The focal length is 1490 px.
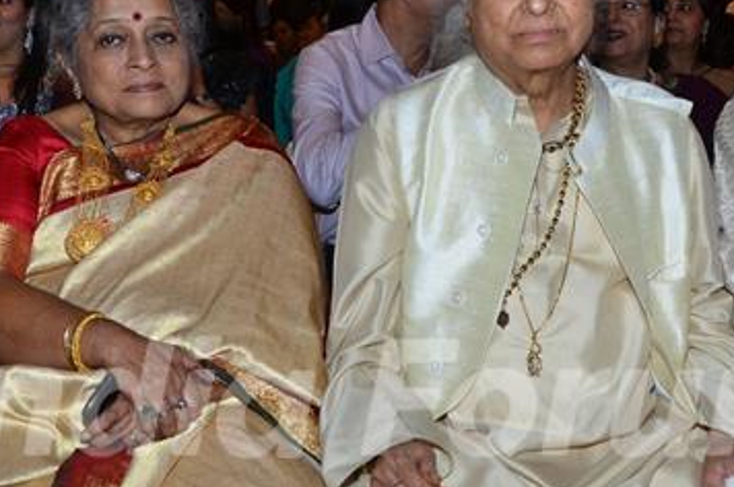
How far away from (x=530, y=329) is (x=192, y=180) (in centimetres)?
78

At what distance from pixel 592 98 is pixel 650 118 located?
120 millimetres

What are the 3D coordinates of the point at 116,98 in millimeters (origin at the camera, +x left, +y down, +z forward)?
(522, -304, 3132)

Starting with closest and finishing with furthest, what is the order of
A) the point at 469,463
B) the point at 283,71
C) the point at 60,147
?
the point at 469,463 → the point at 60,147 → the point at 283,71

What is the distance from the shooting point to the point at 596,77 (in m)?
2.95

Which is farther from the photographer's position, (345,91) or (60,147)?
(345,91)

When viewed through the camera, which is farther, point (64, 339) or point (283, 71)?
point (283, 71)

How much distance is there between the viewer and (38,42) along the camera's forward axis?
13.3 ft

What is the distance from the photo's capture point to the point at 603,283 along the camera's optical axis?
2.84 m

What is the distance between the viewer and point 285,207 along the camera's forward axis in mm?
3132

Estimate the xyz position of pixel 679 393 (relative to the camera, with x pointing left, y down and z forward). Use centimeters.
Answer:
(-59, 28, 280)

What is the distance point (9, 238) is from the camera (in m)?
3.01

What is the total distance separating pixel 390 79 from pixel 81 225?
1.34 meters

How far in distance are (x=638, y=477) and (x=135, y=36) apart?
1382 mm

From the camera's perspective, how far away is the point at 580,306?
2.83 m

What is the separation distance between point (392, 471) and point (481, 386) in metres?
0.28

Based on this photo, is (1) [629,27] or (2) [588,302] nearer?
(2) [588,302]

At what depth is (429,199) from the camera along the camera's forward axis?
2.82 meters

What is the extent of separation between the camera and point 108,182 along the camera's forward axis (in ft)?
10.2

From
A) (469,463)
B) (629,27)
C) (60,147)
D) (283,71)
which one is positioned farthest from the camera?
(283,71)

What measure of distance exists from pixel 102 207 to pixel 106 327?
36 cm

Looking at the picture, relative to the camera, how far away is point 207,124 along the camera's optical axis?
323 cm

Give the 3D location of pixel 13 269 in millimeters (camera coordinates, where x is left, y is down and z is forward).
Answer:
(705, 51, 3006)
